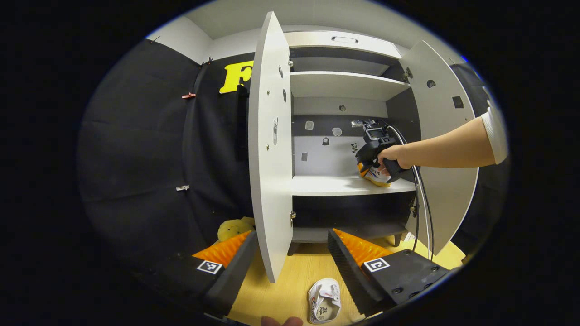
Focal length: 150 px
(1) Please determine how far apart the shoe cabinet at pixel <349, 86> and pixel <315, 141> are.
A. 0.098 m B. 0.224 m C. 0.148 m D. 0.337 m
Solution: D.
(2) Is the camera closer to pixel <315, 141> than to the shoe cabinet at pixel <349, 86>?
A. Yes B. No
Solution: B.
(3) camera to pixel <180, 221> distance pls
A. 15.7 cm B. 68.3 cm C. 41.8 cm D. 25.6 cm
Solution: B.
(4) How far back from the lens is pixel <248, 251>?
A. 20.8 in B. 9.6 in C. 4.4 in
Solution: C.
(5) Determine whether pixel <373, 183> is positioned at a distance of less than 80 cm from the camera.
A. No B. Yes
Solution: B.
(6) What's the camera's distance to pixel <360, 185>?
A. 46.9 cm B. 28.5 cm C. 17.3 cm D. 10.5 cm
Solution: A.
